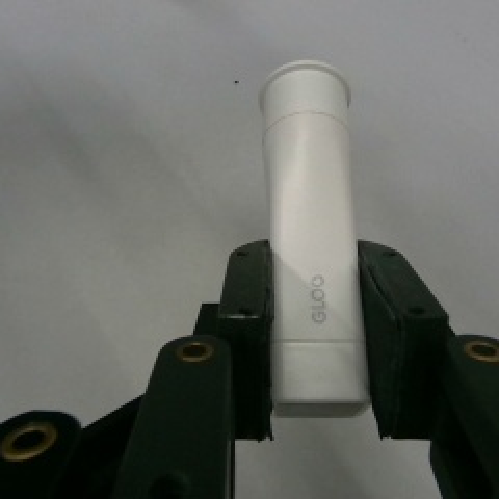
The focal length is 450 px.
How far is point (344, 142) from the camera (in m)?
0.095
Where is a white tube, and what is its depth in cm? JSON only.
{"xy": [319, 348], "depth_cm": 7.9}
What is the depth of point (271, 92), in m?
0.102
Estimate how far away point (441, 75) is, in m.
0.220
